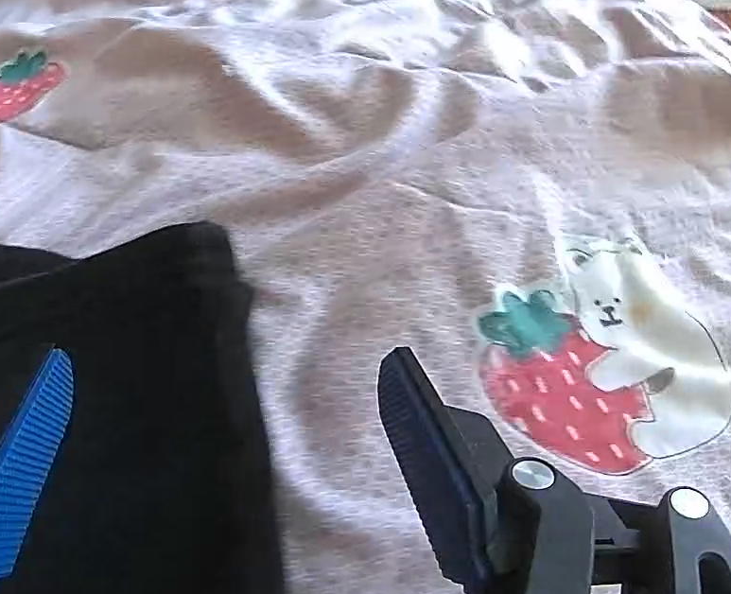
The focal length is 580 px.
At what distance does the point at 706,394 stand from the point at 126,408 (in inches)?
7.07

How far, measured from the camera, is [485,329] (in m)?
0.18

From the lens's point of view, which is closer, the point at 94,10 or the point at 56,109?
the point at 56,109

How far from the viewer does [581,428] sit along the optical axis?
6.43 inches

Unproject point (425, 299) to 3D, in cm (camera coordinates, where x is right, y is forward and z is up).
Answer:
(1.9, 18.8, -0.1)

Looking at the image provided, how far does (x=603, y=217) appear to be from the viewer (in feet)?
0.71

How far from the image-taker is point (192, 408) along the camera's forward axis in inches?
5.83

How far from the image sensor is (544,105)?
24.5 centimetres

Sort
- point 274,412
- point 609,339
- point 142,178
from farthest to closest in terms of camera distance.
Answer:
point 142,178
point 609,339
point 274,412

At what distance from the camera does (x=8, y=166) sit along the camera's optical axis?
213mm

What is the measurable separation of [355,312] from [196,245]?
0.178ft

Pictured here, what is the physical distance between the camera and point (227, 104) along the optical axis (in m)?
0.24

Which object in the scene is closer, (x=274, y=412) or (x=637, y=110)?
(x=274, y=412)

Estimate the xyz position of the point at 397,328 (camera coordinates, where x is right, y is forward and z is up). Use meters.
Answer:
(0.010, 0.182, -0.010)

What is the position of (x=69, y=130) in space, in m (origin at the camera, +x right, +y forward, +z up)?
(-0.135, 0.235, 0.076)

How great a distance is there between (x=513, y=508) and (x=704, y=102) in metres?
0.27

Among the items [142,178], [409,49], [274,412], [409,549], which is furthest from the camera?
[409,49]

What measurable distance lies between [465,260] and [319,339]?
0.188 ft

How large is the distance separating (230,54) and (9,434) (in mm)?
219

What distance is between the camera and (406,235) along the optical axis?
0.665 feet

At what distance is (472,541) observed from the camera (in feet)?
0.25

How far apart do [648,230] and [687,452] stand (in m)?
0.10
